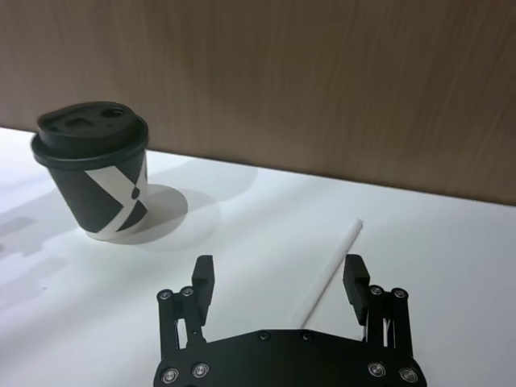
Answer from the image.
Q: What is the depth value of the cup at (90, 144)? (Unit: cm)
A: 23.3 centimeters from the camera.
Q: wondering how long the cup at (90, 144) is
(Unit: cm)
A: Estimated 11.9 centimeters.
